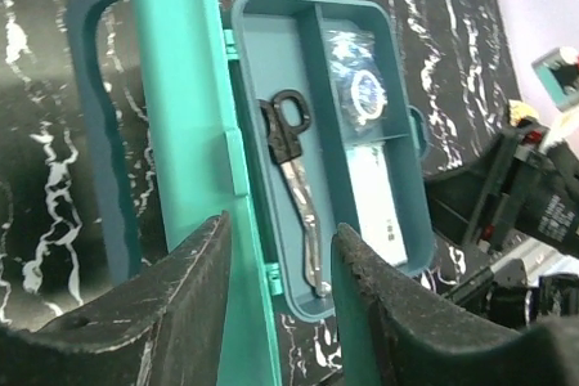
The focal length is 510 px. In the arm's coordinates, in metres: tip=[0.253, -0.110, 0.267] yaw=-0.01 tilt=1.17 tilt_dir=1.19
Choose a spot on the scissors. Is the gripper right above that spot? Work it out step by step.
Scissors: pixel (284, 146)
Spot straight below the gripper: (258, 230)
Gap right in the picture ≈ 0.121 m
Gap up in the picture ≈ 0.062 m
Picture right, in the arm's axes = (cos(yaw), sin(yaw)) = (cos(-0.01), sin(-0.01)) = (1.000, -0.010)
Picture up, in the arm's axes = (-sin(yaw), cos(yaw)) = (0.010, 1.000)
Move = gap right × picture right + gap up × picture up = 0.121 × (1.000, -0.010) + 0.062 × (0.010, 1.000) = (0.122, 0.061) m
New position = tip + move = (0.253, -0.110) + (0.122, 0.061) = (0.375, -0.049) m
Length of the move = √(0.122² + 0.061²) = 0.136 m
Lined up (within 0.02 m)? 0.136 ≥ 0.02, so no
